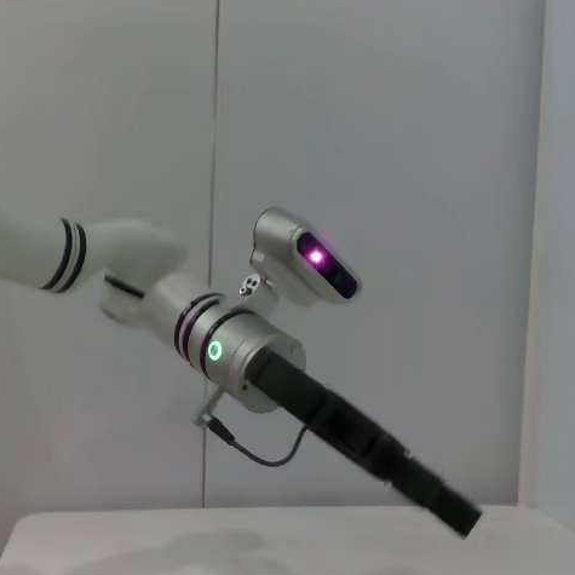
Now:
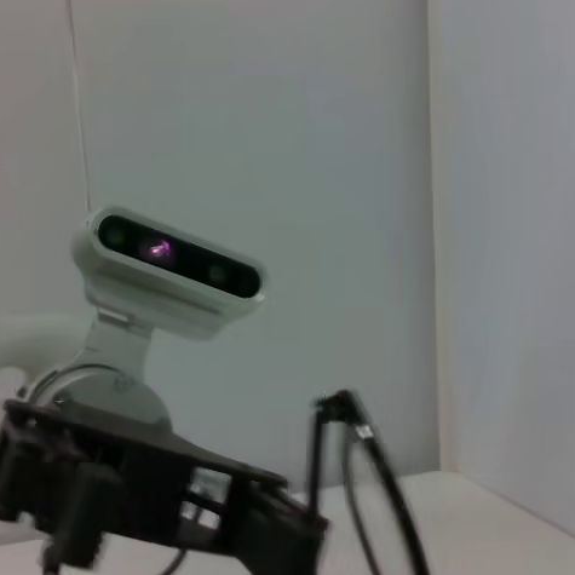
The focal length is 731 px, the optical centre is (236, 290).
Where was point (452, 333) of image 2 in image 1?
[541, 372]
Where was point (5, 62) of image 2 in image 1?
[158, 81]
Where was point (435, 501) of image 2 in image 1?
[510, 529]
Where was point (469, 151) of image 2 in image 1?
[573, 199]
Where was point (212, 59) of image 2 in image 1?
[339, 94]
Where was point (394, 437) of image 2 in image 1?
[473, 467]
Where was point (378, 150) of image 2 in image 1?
[484, 191]
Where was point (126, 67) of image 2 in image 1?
[261, 94]
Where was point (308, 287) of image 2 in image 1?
[404, 311]
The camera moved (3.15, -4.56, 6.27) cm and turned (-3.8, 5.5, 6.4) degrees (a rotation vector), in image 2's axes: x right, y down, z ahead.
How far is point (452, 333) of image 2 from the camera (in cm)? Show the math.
In image 1: (541, 372)
Lens distortion: small
With the camera's turn undone = (541, 372) rotated by (3.8, -5.5, -6.4) degrees = (465, 292)
Disparity in y = 292 − 333 = -41 px
Pixels from centre = 292 − 290 = 2 px
Depth = (focal length × move down − pixels from centre × move ahead) / disparity = (731 × (-4.56) − 2 × 6.27) / (-41) = (-3333.36 − 12.54) / (-41) = -3345.9 / (-41) = 81.6 cm
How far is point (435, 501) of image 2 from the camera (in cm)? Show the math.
In image 1: (510, 529)
Lens distortion: small
With the camera's turn undone = (510, 529) rotated by (3.8, -5.5, -6.4) degrees = (449, 443)
Disparity in y = 443 − 501 = -58 px
Pixels from centre = 443 − 290 = 153 px
Depth = (focal length × move down − pixels from centre × move ahead) / disparity = (731 × (-4.56) − 153 × 6.27) / (-58) = (-3333.36 − 959.31) / (-58) = -4292.67 / (-58) = 74.0 cm
